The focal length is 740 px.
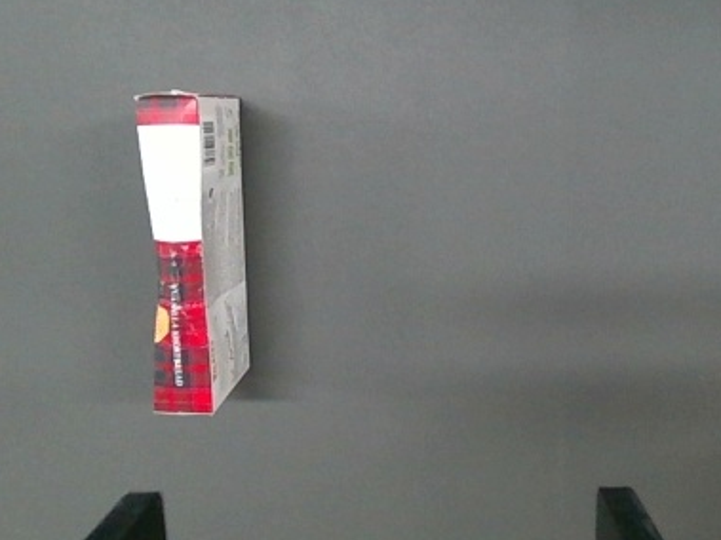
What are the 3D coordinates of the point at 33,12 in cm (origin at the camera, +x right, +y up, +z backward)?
(-23.4, 18.6, -55.0)

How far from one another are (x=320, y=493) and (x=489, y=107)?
334mm

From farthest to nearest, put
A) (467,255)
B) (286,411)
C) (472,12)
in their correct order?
(286,411) → (467,255) → (472,12)

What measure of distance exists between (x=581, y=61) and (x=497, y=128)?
7.7 centimetres

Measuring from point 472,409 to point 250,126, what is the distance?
10.91 inches

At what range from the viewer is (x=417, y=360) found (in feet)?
1.894

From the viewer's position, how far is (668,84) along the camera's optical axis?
518 millimetres

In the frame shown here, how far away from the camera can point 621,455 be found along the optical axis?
57.8 cm

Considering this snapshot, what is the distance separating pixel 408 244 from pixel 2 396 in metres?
0.343

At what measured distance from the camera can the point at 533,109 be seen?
20.95 inches

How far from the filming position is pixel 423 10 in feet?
1.725

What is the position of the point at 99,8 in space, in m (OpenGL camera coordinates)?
(-0.186, 0.188, -0.545)

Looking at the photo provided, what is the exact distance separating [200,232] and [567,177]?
10.49 inches

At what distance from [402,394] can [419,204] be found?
151 mm

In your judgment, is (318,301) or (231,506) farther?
(231,506)

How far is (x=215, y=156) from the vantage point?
496 mm

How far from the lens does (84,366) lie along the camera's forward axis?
60.0 cm

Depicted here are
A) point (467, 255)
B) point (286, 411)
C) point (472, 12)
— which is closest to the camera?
point (472, 12)

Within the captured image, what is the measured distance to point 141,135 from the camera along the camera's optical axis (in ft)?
1.633

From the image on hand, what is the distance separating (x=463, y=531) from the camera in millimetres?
602

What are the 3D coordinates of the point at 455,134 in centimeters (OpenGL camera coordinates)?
(7.1, 10.1, -54.2)

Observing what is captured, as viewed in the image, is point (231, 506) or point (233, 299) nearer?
point (233, 299)
